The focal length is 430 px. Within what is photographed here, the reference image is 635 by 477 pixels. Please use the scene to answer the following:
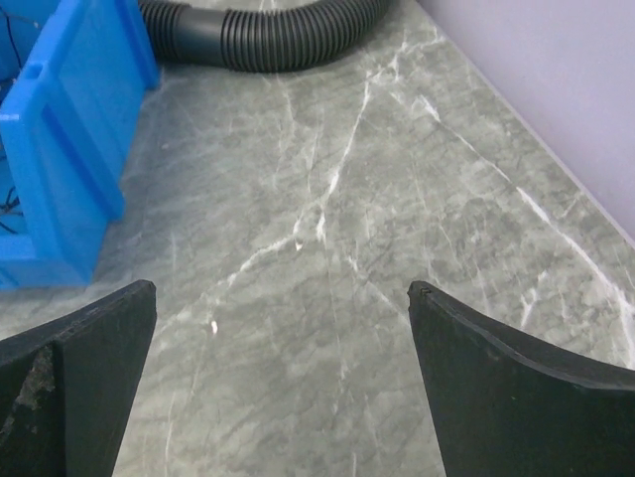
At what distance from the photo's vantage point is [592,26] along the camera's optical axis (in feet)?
0.981

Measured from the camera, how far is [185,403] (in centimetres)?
22.0

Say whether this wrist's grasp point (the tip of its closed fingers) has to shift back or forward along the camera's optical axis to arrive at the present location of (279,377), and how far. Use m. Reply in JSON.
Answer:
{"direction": "forward", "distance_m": 0.080}

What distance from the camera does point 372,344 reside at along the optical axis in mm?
240

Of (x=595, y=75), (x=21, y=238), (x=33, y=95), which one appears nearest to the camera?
(x=33, y=95)

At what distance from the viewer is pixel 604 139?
31.6 cm

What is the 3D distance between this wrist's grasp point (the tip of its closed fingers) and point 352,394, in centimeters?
10.4

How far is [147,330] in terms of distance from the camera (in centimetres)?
13.9

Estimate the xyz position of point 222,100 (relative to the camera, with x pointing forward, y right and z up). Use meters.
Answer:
(0.348, -0.078, 0.113)

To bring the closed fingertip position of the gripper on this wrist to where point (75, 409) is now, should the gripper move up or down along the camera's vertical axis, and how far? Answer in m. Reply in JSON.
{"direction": "down", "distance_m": 0.020}

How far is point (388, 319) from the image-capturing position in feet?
0.814

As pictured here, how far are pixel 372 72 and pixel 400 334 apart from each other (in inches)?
9.19

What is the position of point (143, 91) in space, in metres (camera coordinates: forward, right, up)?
(0.351, -0.146, 0.122)

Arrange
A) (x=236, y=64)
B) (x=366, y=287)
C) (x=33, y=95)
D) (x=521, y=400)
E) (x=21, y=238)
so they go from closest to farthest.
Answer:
(x=521, y=400)
(x=33, y=95)
(x=21, y=238)
(x=366, y=287)
(x=236, y=64)

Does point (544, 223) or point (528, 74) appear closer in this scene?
point (544, 223)

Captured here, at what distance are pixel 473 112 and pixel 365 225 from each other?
142 millimetres

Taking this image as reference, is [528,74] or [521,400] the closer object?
[521,400]

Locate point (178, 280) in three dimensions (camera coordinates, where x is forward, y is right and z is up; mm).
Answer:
(259, -85, -26)

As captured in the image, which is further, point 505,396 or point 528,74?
point 528,74

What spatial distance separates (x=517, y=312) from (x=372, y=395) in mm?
98

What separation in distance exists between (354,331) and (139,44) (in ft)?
0.871

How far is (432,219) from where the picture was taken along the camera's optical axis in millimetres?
287

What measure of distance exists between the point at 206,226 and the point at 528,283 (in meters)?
0.203

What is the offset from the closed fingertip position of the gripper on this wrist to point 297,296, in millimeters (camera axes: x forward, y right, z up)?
(106, 1, -16)

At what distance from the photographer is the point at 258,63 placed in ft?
1.165

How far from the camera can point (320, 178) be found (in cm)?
30.5

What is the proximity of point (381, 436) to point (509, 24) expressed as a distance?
34.5 centimetres
